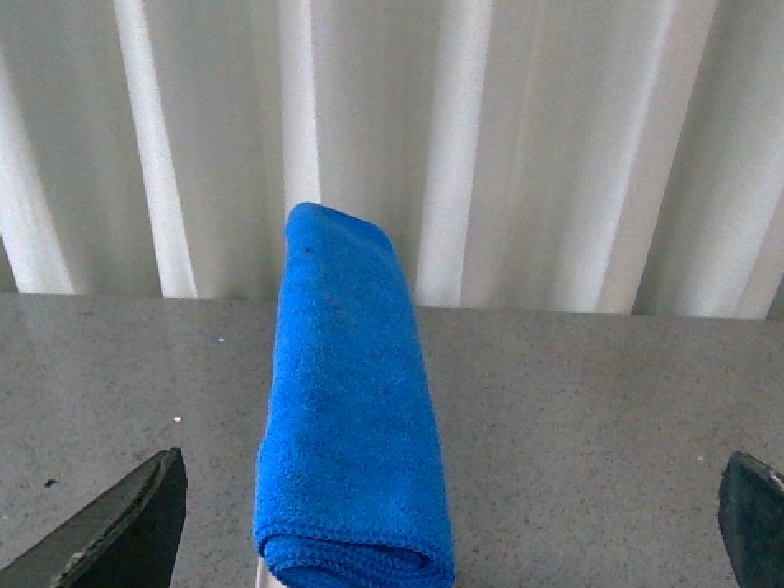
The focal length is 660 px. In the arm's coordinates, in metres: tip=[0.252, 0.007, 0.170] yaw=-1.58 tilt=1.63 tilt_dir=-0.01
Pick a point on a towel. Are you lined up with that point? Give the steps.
Towel: at (350, 410)
Going straight down, the gripper lands: below the image
Offset right in the image: about -0.024 m
Offset up in the image: about 0.215 m
Image right, in the arm's axes = (cos(yaw), sin(yaw)) = (cos(-1.58), sin(-1.58)) = (-0.009, -1.000)
Image up, in the arm's axes = (-sin(yaw), cos(yaw)) = (1.000, -0.009)
Move = offset right * image right + offset up * image up = -0.024 * (-0.009, -1.000) + 0.215 * (1.000, -0.009) = (0.215, 0.022) m
Target = tip + move = (0.252, 0.007) + (0.215, 0.022) = (0.467, 0.029) m
Distance to move = sqrt(0.215^2 + 0.022^2) = 0.216 m
Lined up (within 0.02 m)? 0.216 >= 0.02, so no
